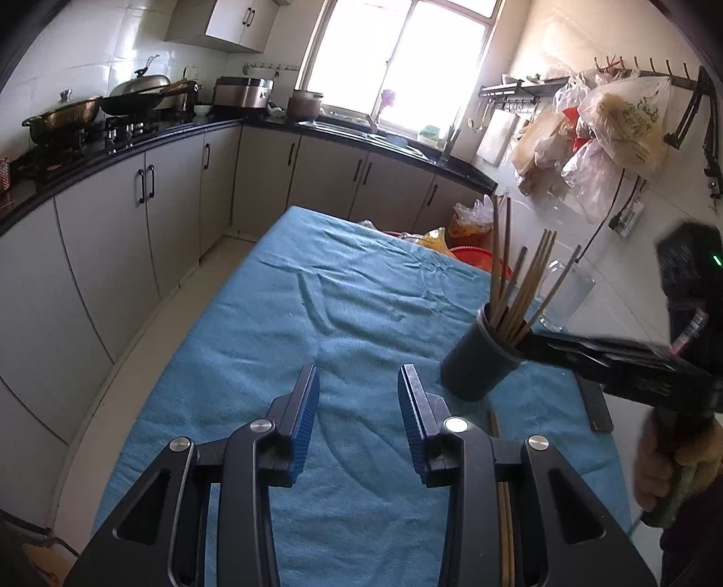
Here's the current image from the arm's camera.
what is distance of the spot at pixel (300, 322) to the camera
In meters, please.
0.327 meters
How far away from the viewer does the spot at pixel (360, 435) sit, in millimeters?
242 millimeters
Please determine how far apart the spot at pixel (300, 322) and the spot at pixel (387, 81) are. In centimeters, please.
197.0 centimeters
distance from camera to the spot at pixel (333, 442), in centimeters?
22.9 centimeters
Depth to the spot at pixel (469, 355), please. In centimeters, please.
28.7 centimeters
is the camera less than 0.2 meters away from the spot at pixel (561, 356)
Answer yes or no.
Yes
